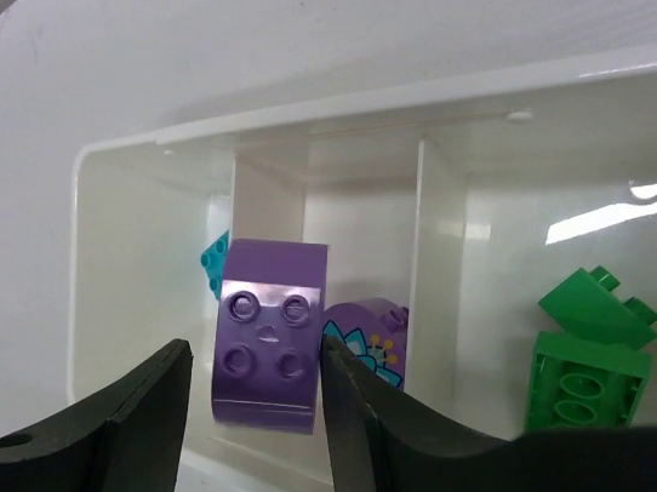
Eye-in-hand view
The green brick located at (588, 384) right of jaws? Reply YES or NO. YES
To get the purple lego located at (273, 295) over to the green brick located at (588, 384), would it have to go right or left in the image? right
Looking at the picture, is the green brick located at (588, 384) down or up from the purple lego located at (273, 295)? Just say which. down
